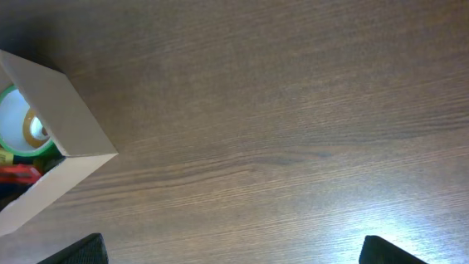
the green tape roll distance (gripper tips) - 38 cm
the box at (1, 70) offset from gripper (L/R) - left by 26 cm
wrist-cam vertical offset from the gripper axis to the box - up by 3 cm
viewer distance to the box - 30 cm
